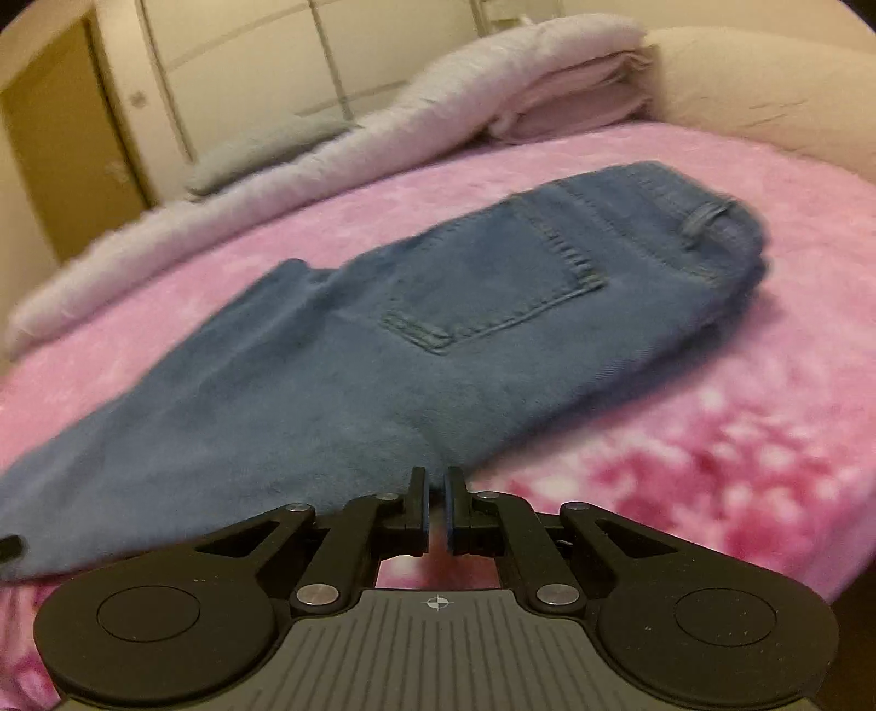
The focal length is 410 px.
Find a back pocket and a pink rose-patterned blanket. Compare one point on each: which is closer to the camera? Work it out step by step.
Back pocket: at (488, 270), depth: about 24.5 cm
Pink rose-patterned blanket: at (749, 458), depth: about 13.0 cm
Compare the depths: 13.0 < 24.5
Closer to the camera: pink rose-patterned blanket
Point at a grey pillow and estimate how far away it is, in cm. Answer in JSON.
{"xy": [260, 149], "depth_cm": 75.3}
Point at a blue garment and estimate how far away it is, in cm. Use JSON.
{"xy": [430, 351], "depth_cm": 22.0}
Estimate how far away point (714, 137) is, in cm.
58.1
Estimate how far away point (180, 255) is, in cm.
74.7
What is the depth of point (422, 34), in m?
1.628
